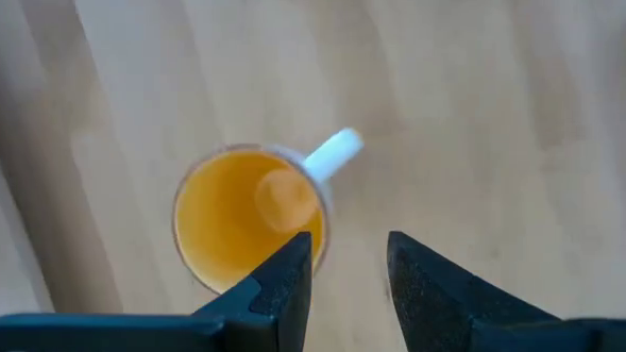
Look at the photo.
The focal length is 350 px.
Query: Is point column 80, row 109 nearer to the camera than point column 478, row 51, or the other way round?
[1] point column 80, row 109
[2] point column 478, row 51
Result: [2] point column 478, row 51
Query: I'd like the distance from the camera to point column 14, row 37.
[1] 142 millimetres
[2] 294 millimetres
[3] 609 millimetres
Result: [2] 294 millimetres
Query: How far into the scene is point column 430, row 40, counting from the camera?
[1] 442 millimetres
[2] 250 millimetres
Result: [2] 250 millimetres
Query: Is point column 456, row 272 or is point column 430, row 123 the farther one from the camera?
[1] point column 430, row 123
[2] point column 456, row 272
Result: [1] point column 430, row 123
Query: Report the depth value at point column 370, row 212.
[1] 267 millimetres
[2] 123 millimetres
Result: [1] 267 millimetres
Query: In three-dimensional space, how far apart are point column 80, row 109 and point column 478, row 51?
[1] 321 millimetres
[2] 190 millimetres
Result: [1] 321 millimetres
